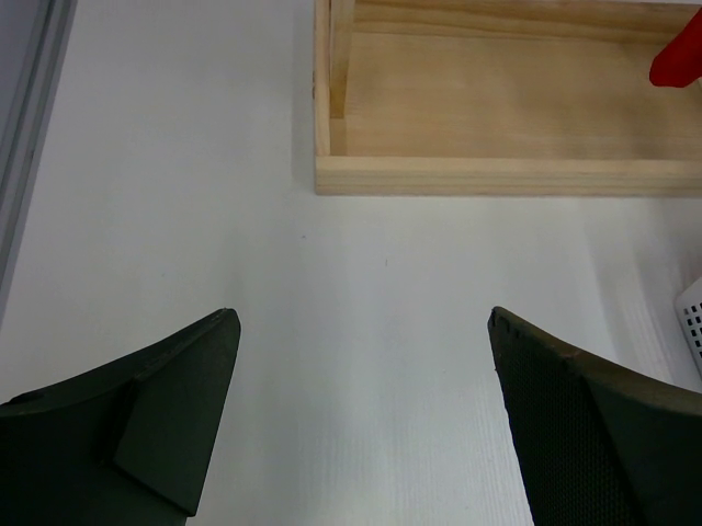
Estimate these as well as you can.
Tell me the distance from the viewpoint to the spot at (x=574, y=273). About 440 mm
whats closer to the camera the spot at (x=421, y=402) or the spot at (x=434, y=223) The spot at (x=421, y=402)
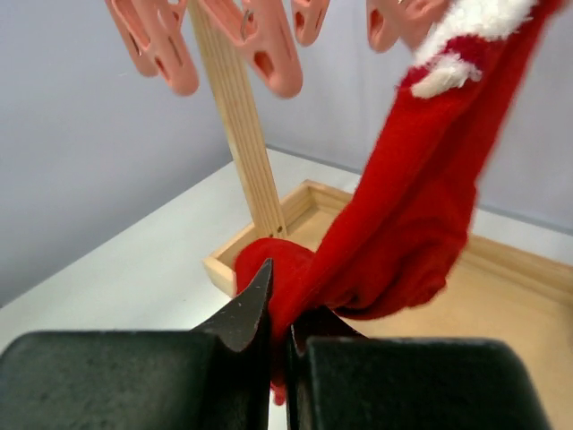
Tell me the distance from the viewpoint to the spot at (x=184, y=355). About 33 mm
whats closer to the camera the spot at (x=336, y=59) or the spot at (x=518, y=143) The spot at (x=518, y=143)
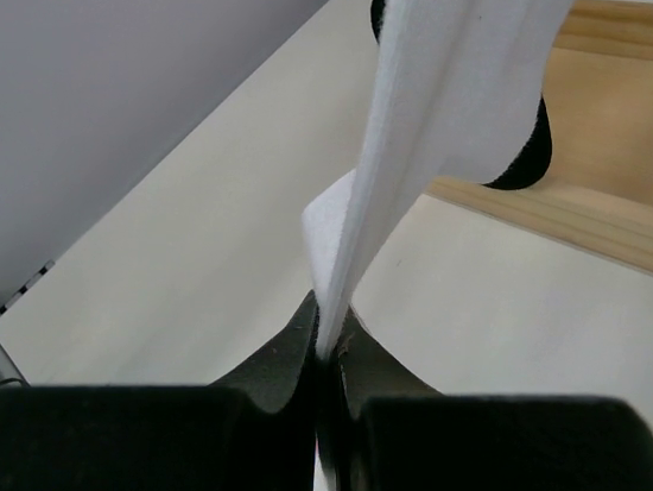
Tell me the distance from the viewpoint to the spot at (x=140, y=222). About 528 mm
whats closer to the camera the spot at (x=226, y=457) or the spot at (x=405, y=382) The spot at (x=226, y=457)
